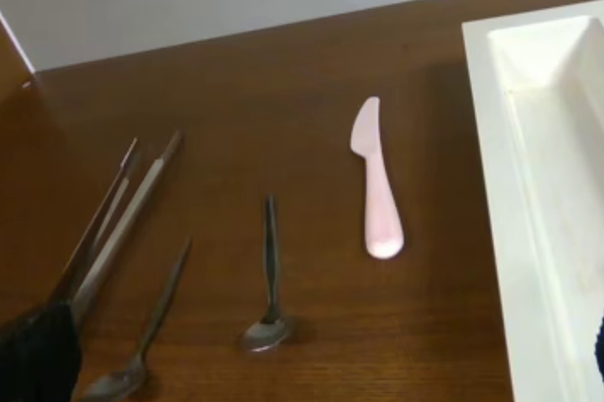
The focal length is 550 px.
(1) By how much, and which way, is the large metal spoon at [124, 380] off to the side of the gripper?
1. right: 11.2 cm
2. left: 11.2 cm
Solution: 2.
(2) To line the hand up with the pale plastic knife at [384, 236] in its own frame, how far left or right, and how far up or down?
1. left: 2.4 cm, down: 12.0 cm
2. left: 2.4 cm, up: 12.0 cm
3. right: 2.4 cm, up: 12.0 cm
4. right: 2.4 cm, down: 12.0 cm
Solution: 4.
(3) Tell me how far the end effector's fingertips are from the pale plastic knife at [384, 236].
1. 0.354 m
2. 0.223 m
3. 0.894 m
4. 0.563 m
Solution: 2.
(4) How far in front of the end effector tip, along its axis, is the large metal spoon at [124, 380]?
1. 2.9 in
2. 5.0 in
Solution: 2.
